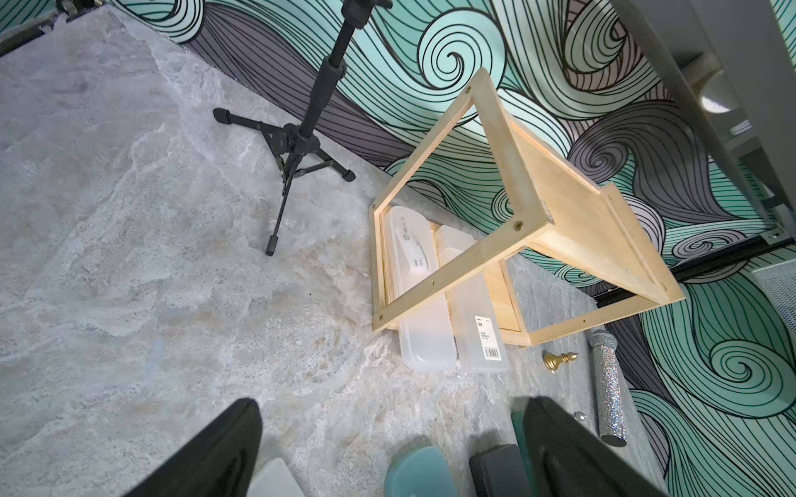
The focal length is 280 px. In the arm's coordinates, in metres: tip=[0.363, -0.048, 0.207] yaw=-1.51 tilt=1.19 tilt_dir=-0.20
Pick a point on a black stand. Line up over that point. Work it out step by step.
Black stand: pixel (291, 140)
Going straight down, the gripper lands at: (262, 449)
Error right in the picture ≈ -0.056 m, after correcting for the viewing angle (in raw pixels, the point is right of the landing spot)
Error up in the picture ≈ 0.260 m
Picture right, in the arm's axes = (cos(yaw), sin(yaw)) = (cos(-1.51), sin(-1.51)) = (0.061, -0.998)
Picture up, in the arm's axes = (-sin(yaw), cos(yaw)) = (0.998, 0.061)
Move = error right × picture right + error up × picture up = -0.056 × (0.061, -0.998) + 0.260 × (0.998, 0.061) = (0.256, 0.072) m
New position = tip + move = (0.363, -0.048) + (0.256, 0.072) = (0.619, 0.024) m
Length of the move = √(0.256² + 0.072²) = 0.266 m
Lined up already (within 0.02 m)? 0.266 ≥ 0.02, so no
